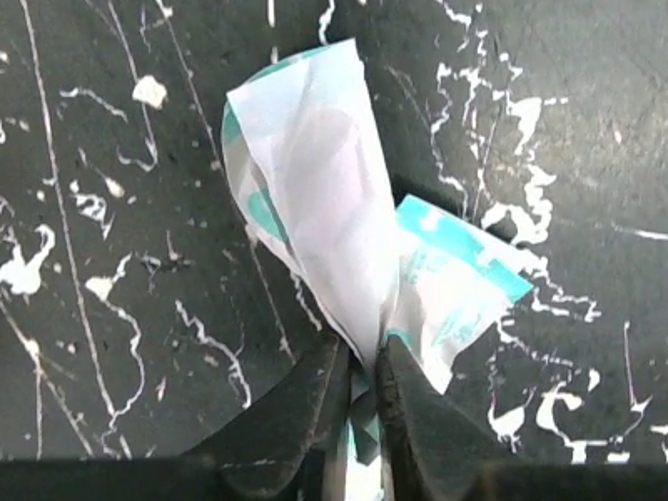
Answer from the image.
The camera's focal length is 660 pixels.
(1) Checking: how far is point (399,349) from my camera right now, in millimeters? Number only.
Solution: 124
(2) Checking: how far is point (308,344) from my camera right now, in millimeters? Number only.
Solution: 160
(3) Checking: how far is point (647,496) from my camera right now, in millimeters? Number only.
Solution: 32
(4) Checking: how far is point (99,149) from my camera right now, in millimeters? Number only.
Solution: 140
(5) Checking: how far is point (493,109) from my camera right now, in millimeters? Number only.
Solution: 131
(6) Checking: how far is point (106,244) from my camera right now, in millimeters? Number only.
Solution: 150
